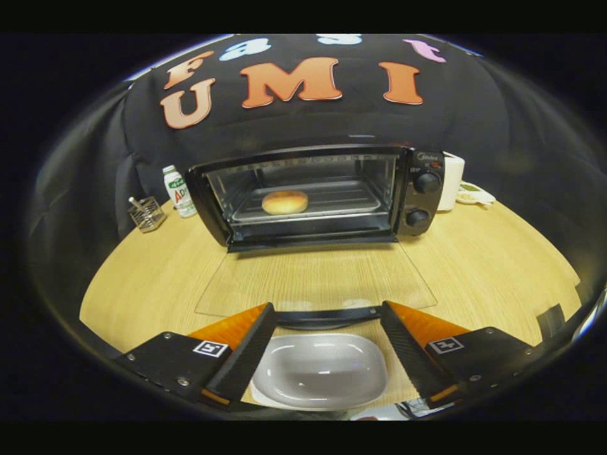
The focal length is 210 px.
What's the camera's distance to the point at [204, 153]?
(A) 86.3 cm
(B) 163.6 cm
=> (A) 86.3 cm
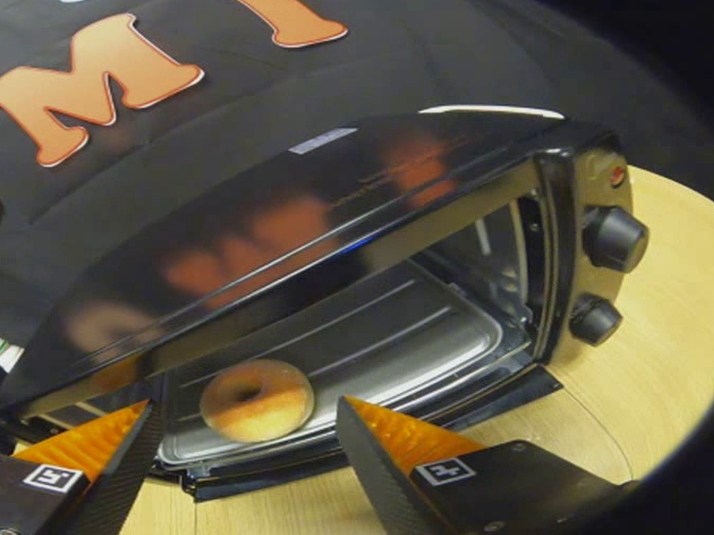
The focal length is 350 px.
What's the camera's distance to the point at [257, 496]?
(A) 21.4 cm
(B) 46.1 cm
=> (A) 21.4 cm
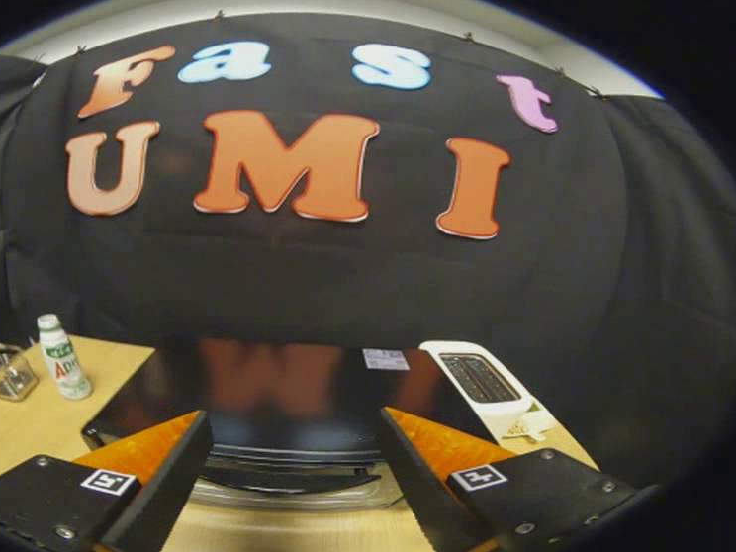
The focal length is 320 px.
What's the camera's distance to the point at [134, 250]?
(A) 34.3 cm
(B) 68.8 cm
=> (B) 68.8 cm
